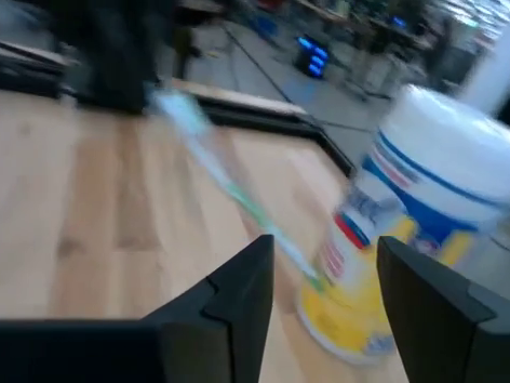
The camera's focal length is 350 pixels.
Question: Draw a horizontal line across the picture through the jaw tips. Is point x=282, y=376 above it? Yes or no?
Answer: no

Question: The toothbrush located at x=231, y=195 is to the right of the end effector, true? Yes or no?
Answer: no

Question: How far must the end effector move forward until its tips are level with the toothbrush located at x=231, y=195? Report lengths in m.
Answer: 0.315 metres

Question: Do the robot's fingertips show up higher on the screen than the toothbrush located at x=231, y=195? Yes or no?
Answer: no

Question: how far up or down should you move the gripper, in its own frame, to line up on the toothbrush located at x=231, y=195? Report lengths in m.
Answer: down 0.106 metres

